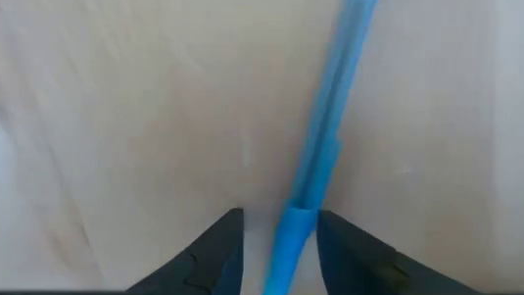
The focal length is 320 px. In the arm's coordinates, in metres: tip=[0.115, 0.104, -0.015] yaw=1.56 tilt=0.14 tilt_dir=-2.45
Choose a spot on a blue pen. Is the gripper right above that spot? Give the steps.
Blue pen: at (321, 151)
Where the gripper would land: (283, 226)
Offset right in the picture ~ 0.012 m
Offset up in the picture ~ 0.026 m
Picture right, in the arm's axes = (cos(yaw), sin(yaw)) = (cos(1.56), sin(1.56)) = (0.011, 1.000)
Picture up, in the arm's axes = (-sin(yaw), cos(yaw)) = (-1.000, 0.011)
Move = offset right * picture right + offset up * picture up = 0.012 * (0.011, 1.000) + 0.026 * (-1.000, 0.011) = (-0.026, 0.012) m
New position = tip + move = (0.115, 0.104) + (-0.026, 0.012) = (0.089, 0.116) m
Length of the move = sqrt((-0.026)**2 + 0.012**2) = 0.029 m
Lined up (within 0.02 m)? 0.029 >= 0.02, so no
